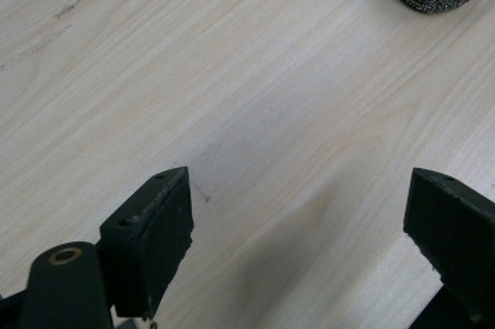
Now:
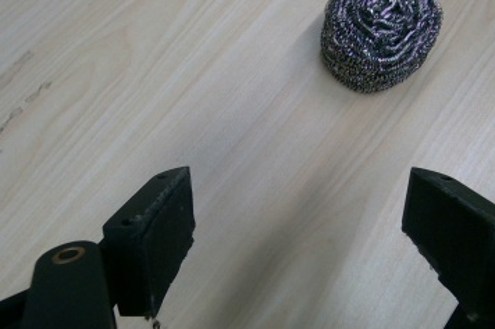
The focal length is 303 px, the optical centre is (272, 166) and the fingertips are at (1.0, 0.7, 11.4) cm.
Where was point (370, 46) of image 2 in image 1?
out of view
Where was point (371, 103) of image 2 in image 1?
[428, 24]
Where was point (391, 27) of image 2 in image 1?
out of view
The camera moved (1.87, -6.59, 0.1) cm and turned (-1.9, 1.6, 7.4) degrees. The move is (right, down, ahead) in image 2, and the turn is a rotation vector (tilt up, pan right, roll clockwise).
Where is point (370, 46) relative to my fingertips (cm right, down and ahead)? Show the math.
Same point in image 1: out of view, so can't triangulate
Depth by eye: about 14.6 cm
Right of the camera = (x - centre x) * depth / focal length = (370 - 272) * 14.6 / 303 = 4.7 cm
Down from the camera = (y - centre y) * depth / focal length = (46 - 166) * 14.6 / 303 = -5.8 cm
From the fingertips = (right, down, depth) - fingertips = (4.7, -5.8, 14.6) - (1.0, 0.7, 11.4) = (3.7, -6.5, 3.2) cm
Between the fingers? no
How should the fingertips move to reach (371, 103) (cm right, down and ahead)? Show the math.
Same point in image 1: (428, 24)
Lens distortion: small
Without the rotation = (428, 24) rotated by (1.9, -1.6, -7.4) degrees = (400, -5)
Parallax in y = -5 - 103 = -108 px
Pixels from centre = -5 - 166 = -171 px
Depth = (focal length * move down - pixels from centre * move ahead) / parallax = (303 * (-6.59) - (-171) * 0.1) / (-108) = (-1996.77 - (-17.1)) / (-108) = -1979.67 / (-108) = 18.3 cm
Right of the camera = (x - centre x) * depth / focal length = (371 - 272) * 18.3 / 303 = 6.0 cm
Down from the camera = (y - centre y) * depth / focal length = (103 - 166) * 18.3 / 303 = -3.8 cm
From the fingertips = (right, down, depth) - fingertips = (6.0, -3.8, 18.3) - (1.0, 0.7, 11.4) = (5.0, -4.5, 6.9) cm
Between the fingers? no
